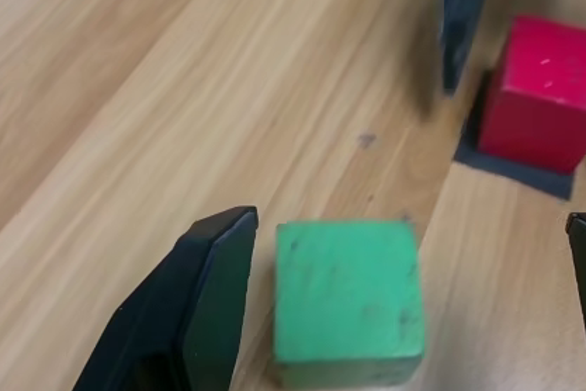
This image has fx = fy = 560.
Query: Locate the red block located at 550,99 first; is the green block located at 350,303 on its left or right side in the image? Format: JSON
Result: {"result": "left"}
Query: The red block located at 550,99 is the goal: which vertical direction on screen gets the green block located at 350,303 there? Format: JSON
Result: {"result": "up"}
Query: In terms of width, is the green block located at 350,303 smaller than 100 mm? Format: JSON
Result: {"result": true}
